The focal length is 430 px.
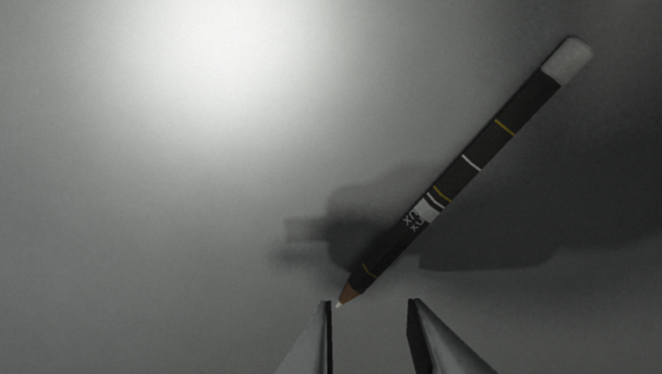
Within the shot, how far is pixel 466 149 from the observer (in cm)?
15.3

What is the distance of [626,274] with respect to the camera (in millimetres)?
179

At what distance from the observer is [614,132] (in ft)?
0.496

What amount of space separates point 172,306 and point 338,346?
76 millimetres

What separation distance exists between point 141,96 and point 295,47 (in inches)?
2.17

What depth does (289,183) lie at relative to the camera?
0.521 ft

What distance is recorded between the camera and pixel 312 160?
0.508 ft

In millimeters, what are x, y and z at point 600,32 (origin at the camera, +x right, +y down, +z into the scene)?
(86, -50, 136)

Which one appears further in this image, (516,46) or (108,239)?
(108,239)

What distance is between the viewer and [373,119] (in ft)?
0.486

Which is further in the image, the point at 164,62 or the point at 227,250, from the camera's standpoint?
the point at 227,250

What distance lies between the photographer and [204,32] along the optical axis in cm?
13.5

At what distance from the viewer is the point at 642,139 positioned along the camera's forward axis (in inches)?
6.00

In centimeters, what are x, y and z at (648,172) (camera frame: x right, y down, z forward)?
(11.8, -0.5, 15.8)

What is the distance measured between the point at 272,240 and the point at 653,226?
15.1 centimetres

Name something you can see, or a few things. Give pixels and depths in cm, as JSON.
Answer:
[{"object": "pencil", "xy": [471, 162], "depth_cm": 14.6}]

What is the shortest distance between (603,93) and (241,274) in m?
0.150
